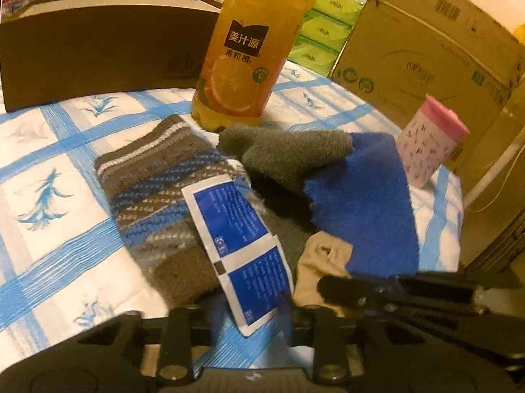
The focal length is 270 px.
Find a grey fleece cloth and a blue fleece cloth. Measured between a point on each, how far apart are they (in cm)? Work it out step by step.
Grey fleece cloth: at (283, 156), depth ~ 19.2 cm
Blue fleece cloth: at (360, 195), depth ~ 20.9 cm
Offset across the image ~ 7.1 cm
Depth offset = 20.9 - 19.2 = 1.7 cm
Total distance = sqrt(offset across the image**2 + depth offset**2) = sqrt(7.1**2 + 1.7**2) = 7.3 cm
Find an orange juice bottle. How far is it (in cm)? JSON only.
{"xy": [255, 33], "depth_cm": 20.4}
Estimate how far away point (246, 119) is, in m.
0.285
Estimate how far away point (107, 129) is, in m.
0.235
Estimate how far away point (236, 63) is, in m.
0.229
